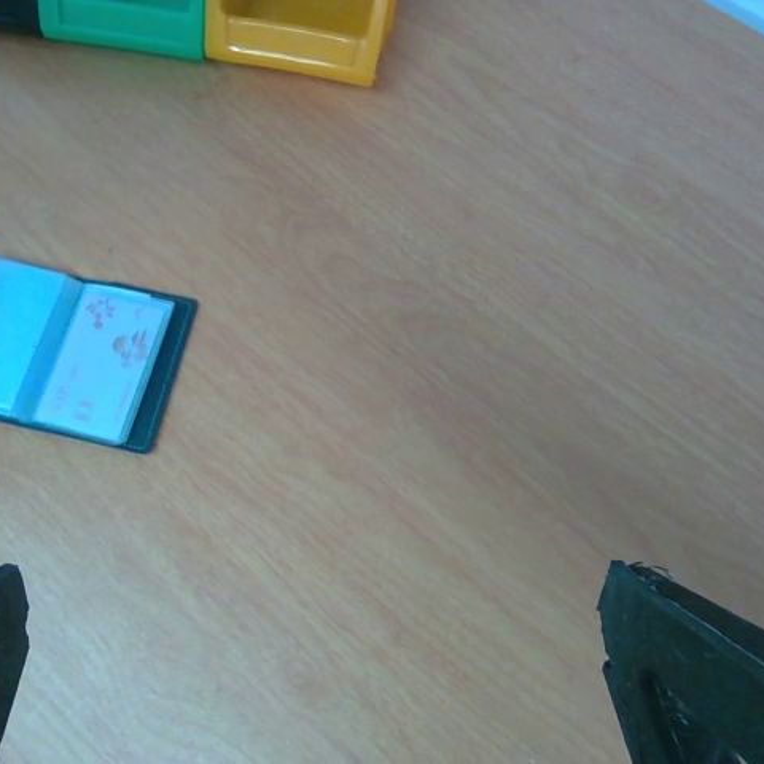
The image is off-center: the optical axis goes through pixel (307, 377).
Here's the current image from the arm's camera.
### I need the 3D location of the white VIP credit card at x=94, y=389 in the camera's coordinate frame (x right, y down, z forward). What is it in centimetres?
(-12.8, 0.7, 37.6)

